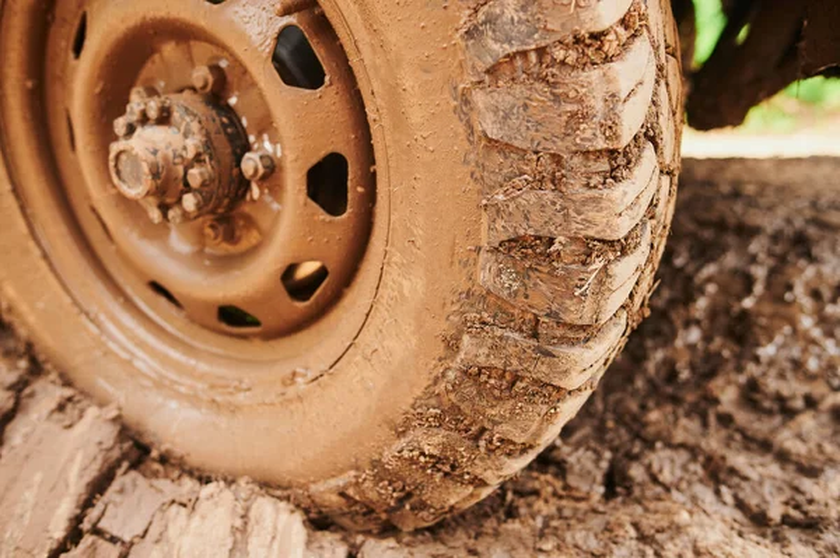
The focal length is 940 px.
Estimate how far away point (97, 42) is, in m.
0.73
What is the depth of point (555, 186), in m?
0.55
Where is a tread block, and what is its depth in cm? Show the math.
Pixel: (573, 105)
Endpoints: (480, 126), (653, 88)
Size in the image = √((653 - 480)² + (126 - 88)²) = 177 px
True size ≈ 10.1 cm
Distance from the camera = focal length · true size / size in the image = 940 · 10.1 / 177 = 53.6 cm
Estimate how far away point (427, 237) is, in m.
0.59
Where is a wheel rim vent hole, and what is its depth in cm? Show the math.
Pixel: (297, 60)
Endpoints: (282, 31), (312, 88)
Size in the image = √((312 - 282)² + (88 - 31)²) = 64 px
True size ≈ 4.7 cm
Distance from the camera = focal length · true size / size in the image = 940 · 4.7 / 64 = 69.0 cm
